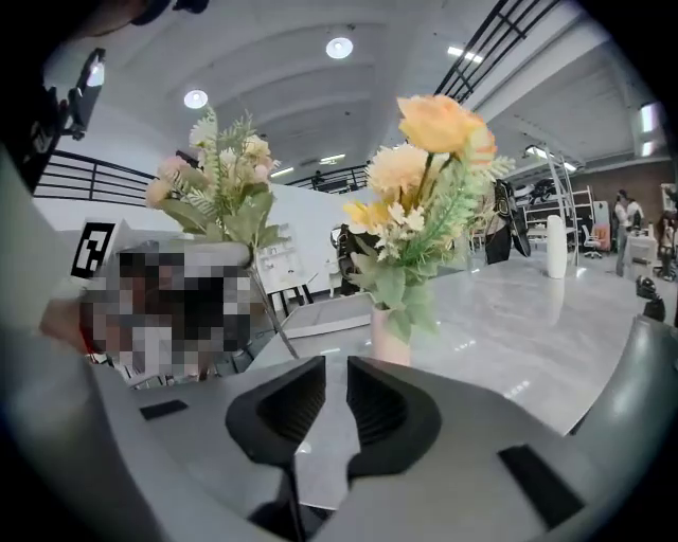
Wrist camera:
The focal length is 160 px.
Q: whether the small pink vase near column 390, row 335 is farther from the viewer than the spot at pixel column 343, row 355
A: no
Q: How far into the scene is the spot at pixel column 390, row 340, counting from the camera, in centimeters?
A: 19.1 centimeters.
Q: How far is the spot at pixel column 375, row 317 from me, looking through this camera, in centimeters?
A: That's 19.8 centimeters.
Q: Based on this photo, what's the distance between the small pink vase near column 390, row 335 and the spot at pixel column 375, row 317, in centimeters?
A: They're about 3.0 centimeters apart.
